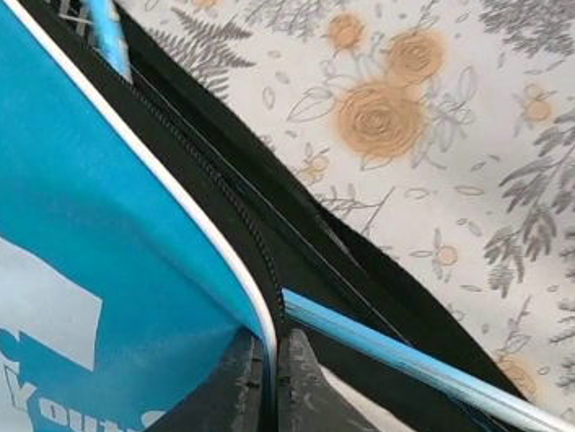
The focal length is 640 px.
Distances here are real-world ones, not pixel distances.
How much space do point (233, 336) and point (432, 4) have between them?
26.3 centimetres

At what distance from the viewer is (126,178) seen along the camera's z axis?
0.487ft

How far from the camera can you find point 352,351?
0.258m

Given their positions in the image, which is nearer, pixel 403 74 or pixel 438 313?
pixel 438 313

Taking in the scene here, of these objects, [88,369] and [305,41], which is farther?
[305,41]

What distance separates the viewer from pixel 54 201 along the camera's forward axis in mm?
161

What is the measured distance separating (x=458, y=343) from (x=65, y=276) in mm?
176

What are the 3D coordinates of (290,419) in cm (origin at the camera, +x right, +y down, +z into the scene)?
(0.0, 3.0, 9.0)

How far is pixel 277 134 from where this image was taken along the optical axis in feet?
1.061

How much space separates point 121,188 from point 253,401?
0.071 m

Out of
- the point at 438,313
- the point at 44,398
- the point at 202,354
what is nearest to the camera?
the point at 202,354

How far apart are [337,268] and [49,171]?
0.159 metres

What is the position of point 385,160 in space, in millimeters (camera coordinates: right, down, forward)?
(47, -27, 314)

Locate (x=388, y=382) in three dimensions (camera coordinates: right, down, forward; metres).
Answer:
(0.041, 0.068, 0.255)

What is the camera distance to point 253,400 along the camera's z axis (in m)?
0.098

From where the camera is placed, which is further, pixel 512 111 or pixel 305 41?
pixel 305 41

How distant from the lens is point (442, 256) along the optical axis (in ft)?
0.961

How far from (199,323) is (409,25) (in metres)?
0.248

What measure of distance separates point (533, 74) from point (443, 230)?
0.097 meters

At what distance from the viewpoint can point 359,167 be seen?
0.313 m

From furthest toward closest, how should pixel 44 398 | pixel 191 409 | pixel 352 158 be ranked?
1. pixel 352 158
2. pixel 44 398
3. pixel 191 409

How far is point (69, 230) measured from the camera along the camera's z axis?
0.525ft

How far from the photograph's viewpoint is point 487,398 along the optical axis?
21.4 centimetres
